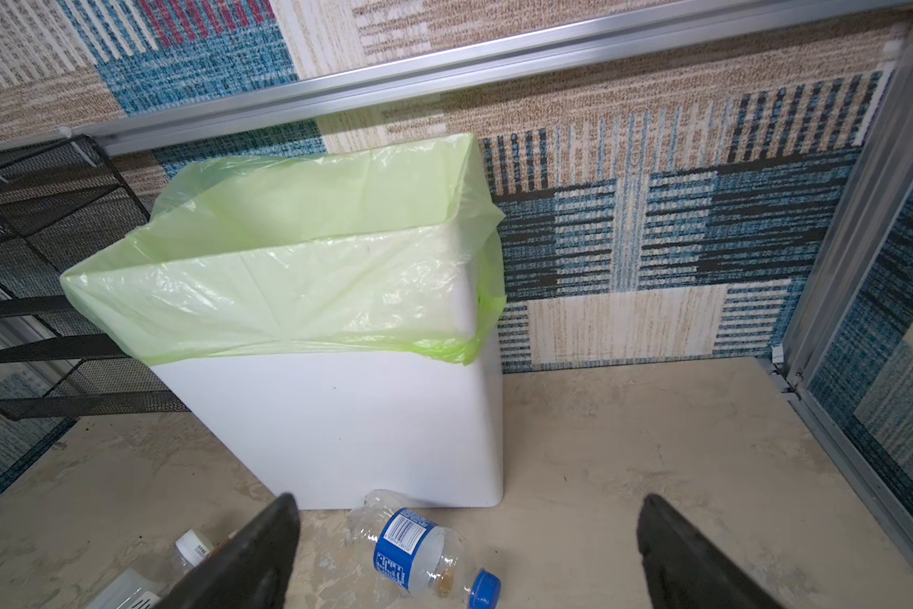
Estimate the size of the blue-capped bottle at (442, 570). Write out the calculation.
True span ≈ 16.1 cm
Edges: (356, 507), (495, 608)
Apparent span = sqrt((495 - 356)^2 + (608 - 507)^2) = 172 px
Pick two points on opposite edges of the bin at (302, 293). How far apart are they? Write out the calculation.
True span ≈ 29.0 cm
Edges: (101, 327), (496, 320)
Apparent span = sqrt((496 - 101)^2 + (327 - 320)^2) = 395 px
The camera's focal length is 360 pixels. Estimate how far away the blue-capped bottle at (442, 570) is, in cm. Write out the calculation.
Depth = focal length * true span / apparent span = 360 * 16.1 / 172 = 33.7 cm
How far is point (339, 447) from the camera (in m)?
0.34
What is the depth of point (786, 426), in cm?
41.3
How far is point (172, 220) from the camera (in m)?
0.33
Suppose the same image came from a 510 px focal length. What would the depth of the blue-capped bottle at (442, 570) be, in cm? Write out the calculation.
Depth = focal length * true span / apparent span = 510 * 16.1 / 172 = 47.7 cm
